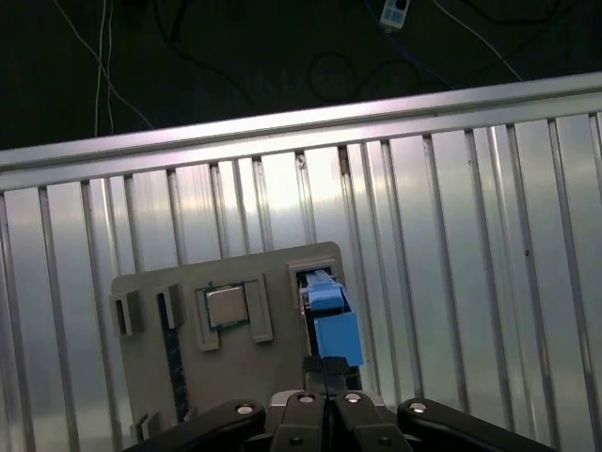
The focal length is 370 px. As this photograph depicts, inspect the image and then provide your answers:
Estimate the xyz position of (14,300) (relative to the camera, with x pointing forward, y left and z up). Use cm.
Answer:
(34.0, 26.2, -6.5)

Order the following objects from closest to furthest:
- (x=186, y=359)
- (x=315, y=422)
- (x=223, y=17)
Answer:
1. (x=315, y=422)
2. (x=186, y=359)
3. (x=223, y=17)

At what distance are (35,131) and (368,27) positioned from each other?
43.93 inches

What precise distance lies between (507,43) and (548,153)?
43.45 inches

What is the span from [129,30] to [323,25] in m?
0.620

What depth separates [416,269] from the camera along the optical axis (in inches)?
13.63

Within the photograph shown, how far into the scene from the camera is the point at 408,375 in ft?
1.127

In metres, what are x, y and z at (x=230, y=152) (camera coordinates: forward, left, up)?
(0.344, 0.062, 0.072)

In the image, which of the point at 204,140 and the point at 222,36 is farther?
the point at 222,36

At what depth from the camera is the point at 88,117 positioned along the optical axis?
3.874ft

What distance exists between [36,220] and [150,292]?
128mm

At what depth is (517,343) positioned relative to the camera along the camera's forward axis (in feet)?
1.135

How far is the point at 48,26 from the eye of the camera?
1.186m

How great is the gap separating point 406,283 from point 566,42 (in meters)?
1.343

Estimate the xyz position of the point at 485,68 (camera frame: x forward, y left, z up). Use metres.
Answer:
(1.199, -0.607, 0.525)

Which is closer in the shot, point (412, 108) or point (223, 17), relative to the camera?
point (412, 108)

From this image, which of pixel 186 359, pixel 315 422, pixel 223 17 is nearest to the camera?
pixel 315 422

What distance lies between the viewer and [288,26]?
118.0 cm

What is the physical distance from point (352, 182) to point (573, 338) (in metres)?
0.254

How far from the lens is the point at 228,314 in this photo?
323 millimetres

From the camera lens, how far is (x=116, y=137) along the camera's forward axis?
0.341 m

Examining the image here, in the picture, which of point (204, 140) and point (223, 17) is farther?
point (223, 17)

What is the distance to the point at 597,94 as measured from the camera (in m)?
0.348
